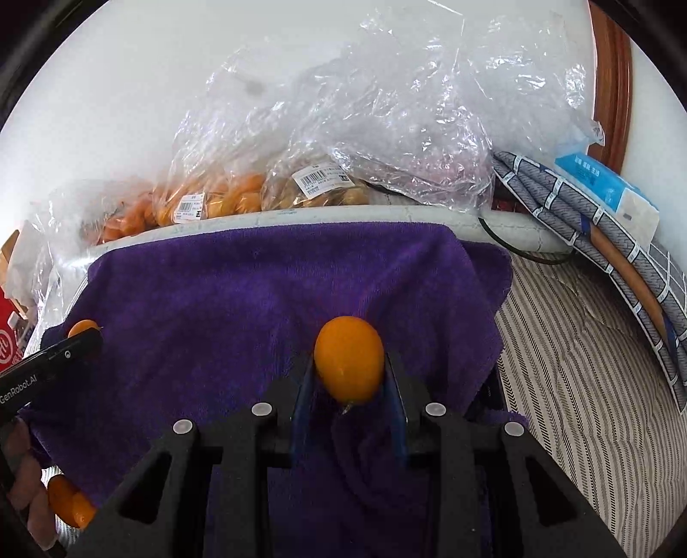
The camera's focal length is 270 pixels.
Operator: I need to know whether the egg-shaped yellow-orange fruit at (x=349, y=349) is too wide for fingers that open to 6 cm. Is it?
Robot: Nope.
Operator: Which way does the egg-shaped yellow-orange fruit at (x=349, y=349) need to move relative to the camera to reach the purple towel at (x=204, y=318), farther or closer?
Robot: farther
Operator: Moving the egg-shaped yellow-orange fruit at (x=349, y=349) horizontally to reach the purple towel at (x=204, y=318): right or left?
Robot: left
